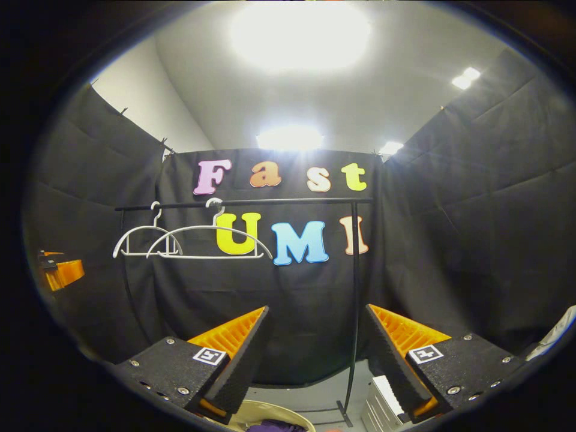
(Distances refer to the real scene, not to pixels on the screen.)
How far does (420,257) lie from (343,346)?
0.901 meters

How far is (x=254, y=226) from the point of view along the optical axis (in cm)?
131.0

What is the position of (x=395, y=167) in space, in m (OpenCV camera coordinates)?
(0.784, -0.420, 1.232)

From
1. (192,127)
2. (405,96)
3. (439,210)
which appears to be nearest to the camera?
(439,210)

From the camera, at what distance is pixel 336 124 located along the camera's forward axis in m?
2.694

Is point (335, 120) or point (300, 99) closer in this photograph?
point (300, 99)

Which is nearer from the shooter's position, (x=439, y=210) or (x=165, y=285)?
(x=439, y=210)

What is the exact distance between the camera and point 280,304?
3.589 feet

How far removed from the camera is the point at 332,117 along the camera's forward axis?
2.512 m

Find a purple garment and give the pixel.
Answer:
(275, 427)

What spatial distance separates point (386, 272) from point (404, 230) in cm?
33.2

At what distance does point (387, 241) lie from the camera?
3.764ft

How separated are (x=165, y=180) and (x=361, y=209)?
156.9 centimetres

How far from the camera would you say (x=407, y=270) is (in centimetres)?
89.6

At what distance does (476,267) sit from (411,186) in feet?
2.317

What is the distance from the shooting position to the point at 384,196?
131.5cm

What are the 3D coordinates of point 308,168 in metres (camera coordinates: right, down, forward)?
(0.156, -0.424, 1.476)

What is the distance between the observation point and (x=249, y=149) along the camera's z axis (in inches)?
59.54
